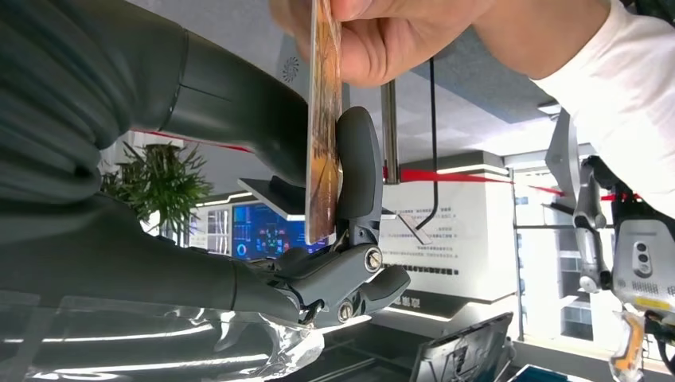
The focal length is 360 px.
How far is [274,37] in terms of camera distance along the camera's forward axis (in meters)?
1.99

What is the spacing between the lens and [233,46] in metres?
2.08
